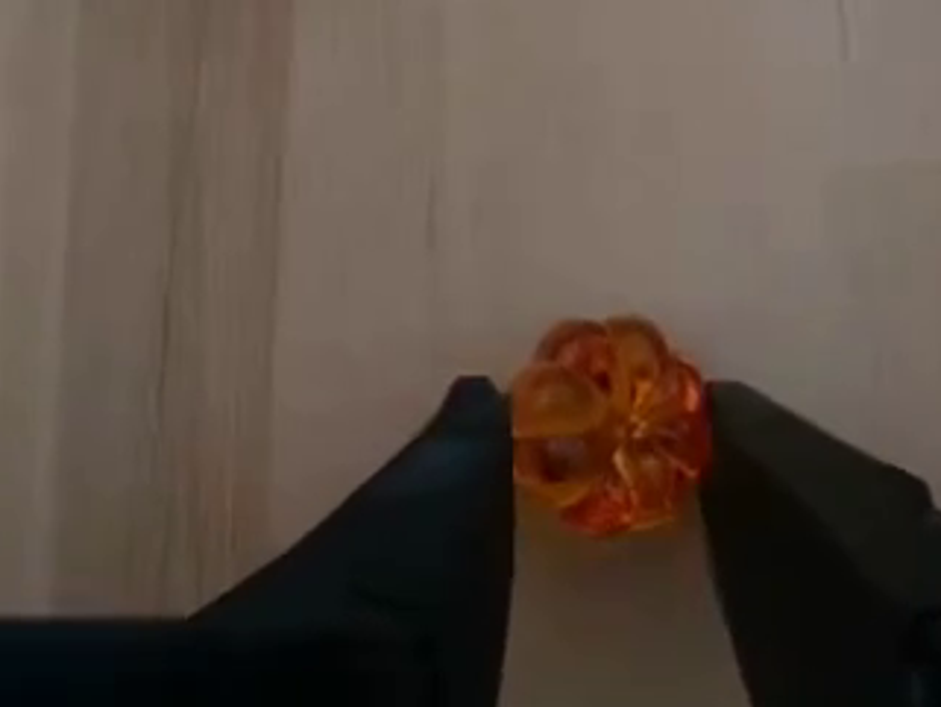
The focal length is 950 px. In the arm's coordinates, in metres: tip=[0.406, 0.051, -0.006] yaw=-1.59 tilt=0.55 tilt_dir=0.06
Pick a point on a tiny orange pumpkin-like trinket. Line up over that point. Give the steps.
Tiny orange pumpkin-like trinket: pixel (611, 429)
Where the gripper would land: (631, 435)
Error right in the picture ≈ -0.003 m
Error up in the picture ≈ 0.001 m
Picture right, in the arm's axes = (cos(yaw), sin(yaw)) = (cos(-1.59), sin(-1.59)) = (-0.019, -1.000)
Picture up, in the arm's axes = (-sin(yaw), cos(yaw)) = (1.000, -0.019)
Move = error right × picture right + error up × picture up = -0.003 × (-0.019, -1.000) + 0.001 × (1.000, -0.019) = (0.001, 0.003) m
Goal = tip + move = (0.406, 0.051) + (0.001, 0.003) = (0.407, 0.054) m
Distance to move = √(0.001² + 0.003²) = 0.003 m
Lined up before the move (within 0.02 m)? 0.003 < 0.02, so yes
